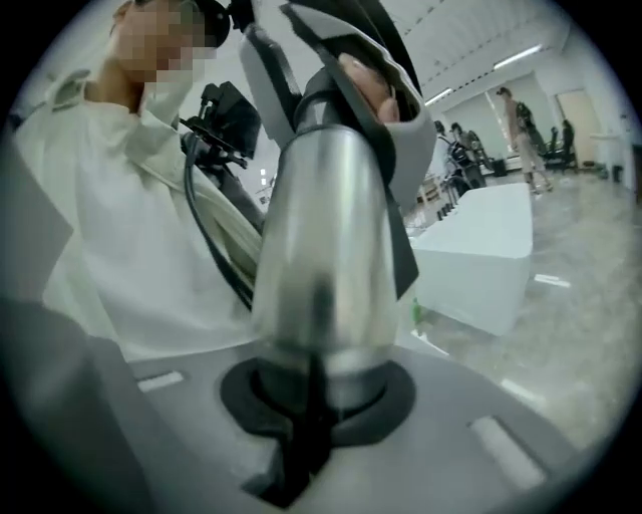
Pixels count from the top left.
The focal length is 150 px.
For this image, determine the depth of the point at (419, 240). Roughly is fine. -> About 38 inches.
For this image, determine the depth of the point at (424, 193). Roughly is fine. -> About 135 inches.
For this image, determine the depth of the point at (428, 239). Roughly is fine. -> About 36 inches.
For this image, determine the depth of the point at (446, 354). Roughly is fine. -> About 26 inches.
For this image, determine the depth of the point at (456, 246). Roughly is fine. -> About 27 inches.
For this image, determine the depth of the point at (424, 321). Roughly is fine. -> About 38 inches.
